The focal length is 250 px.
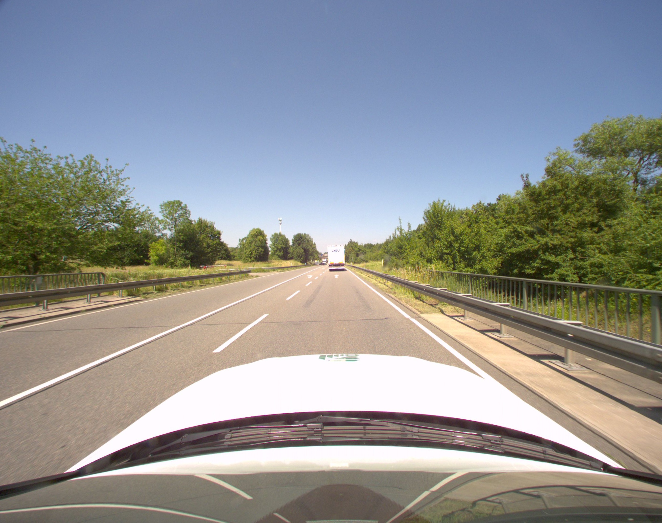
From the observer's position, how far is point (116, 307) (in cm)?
889

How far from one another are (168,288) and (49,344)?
9387 millimetres

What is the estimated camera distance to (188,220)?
135 feet

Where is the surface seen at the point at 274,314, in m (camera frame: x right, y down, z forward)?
(-1.75, 1.54, 7.11)

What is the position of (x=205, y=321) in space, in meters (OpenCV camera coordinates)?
(-3.41, 1.59, 6.47)

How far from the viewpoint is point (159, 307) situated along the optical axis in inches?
343

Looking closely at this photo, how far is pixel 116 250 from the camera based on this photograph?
17418mm

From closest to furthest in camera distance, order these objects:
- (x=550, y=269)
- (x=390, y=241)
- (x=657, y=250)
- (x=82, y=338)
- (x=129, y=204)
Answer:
(x=82, y=338)
(x=657, y=250)
(x=550, y=269)
(x=129, y=204)
(x=390, y=241)

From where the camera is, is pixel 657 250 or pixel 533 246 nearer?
pixel 657 250

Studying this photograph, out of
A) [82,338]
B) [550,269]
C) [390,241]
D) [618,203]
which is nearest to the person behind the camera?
[82,338]

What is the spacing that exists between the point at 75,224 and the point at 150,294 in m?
6.65

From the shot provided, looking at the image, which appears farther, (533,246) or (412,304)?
(533,246)

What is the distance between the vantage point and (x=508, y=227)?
63.7 feet

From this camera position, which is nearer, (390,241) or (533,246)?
(533,246)

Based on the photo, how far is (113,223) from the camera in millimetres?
15512

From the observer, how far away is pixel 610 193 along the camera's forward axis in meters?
20.3

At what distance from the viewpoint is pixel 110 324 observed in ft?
20.9

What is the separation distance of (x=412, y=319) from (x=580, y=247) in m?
15.1

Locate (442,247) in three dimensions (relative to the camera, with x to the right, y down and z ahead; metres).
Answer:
(6.69, -0.80, 15.46)

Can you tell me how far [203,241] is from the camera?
46125 millimetres

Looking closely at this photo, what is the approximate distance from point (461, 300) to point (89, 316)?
10310 mm

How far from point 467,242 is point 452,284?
7.67 metres

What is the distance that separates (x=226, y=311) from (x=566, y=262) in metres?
18.4
